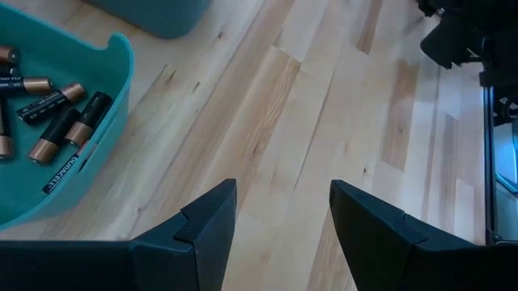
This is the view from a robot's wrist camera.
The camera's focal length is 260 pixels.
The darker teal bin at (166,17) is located 0.21 m from the end effector's fingertips.
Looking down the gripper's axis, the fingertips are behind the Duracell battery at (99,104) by 0.12 m.
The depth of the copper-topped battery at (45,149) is 0.20 m.
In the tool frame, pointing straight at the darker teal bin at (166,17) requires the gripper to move up.
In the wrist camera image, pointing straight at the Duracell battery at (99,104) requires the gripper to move up.
